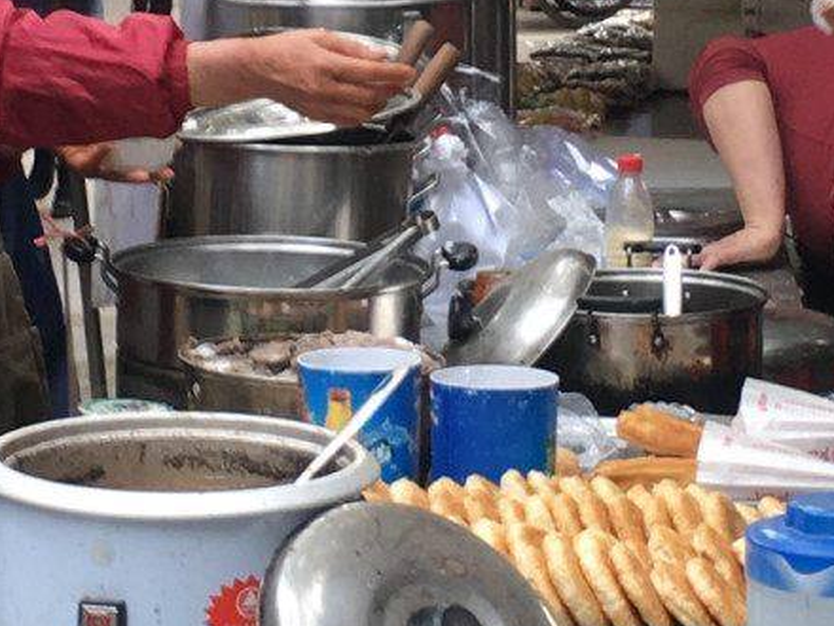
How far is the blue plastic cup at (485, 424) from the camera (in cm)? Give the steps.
Opposite edges: (428, 423), (557, 423)
True size: about 17.1 cm
Size in the image = 557 - 428 = 129 px
Focal length: about 1940 px
Depth = focal length * true size / size in the image = 1940 * 17.1 / 129 = 257.2 cm
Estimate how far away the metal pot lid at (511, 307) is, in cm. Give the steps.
Opposite edges: (463, 365), (579, 250)
True size: about 24.3 cm
Size in the image = sqrt((579 - 463)^2 + (365 - 250)^2) = 163 px
Depth = focal length * true size / size in the image = 1940 * 24.3 / 163 = 289.2 cm
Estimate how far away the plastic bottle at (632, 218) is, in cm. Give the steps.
Opposite edges: (629, 153), (629, 267)
True size: about 22.9 cm
Size in the image = 267 - 153 = 114 px
Depth = focal length * true size / size in the image = 1940 * 22.9 / 114 = 389.7 cm
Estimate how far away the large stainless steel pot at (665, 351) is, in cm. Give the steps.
Opposite edges: (544, 357), (763, 357)
True size: about 33.2 cm
Size in the image = 763 - 544 = 219 px
Depth = focal length * true size / size in the image = 1940 * 33.2 / 219 = 294.1 cm
